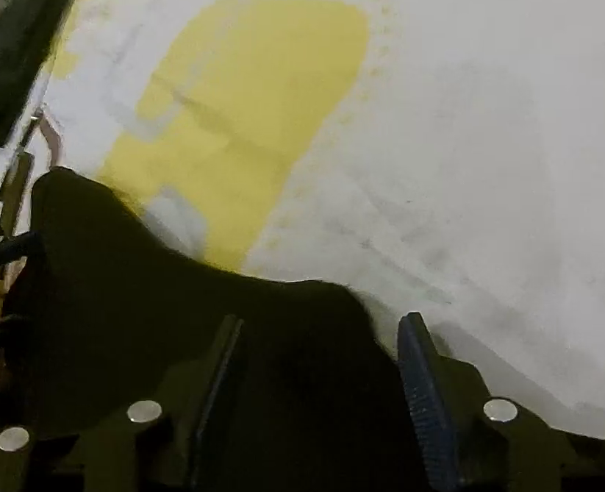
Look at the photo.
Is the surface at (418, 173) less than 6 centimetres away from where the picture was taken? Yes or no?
no
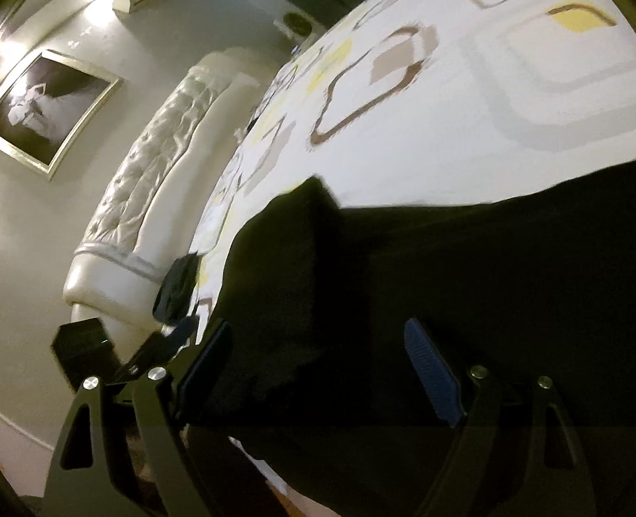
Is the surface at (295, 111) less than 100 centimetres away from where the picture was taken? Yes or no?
yes
